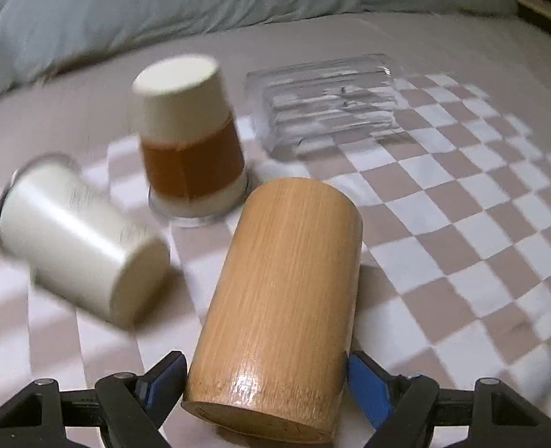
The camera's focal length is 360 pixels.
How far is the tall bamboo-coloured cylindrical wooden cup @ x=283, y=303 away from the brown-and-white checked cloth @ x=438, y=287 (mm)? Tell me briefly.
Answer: Estimated: 135 millimetres.
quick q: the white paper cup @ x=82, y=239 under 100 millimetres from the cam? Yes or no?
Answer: no
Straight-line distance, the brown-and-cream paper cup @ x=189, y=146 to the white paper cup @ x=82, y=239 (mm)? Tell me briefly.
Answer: Best guess: 88 millimetres.
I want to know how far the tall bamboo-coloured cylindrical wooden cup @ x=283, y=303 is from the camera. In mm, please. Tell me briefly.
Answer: 140 millimetres, roughly.
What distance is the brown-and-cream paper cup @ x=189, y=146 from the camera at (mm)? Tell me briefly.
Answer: I'd say 225 millimetres.
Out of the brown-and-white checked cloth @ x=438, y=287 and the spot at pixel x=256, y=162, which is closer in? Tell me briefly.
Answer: I'd say the brown-and-white checked cloth @ x=438, y=287.
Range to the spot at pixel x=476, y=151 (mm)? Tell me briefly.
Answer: Depth: 327 millimetres.
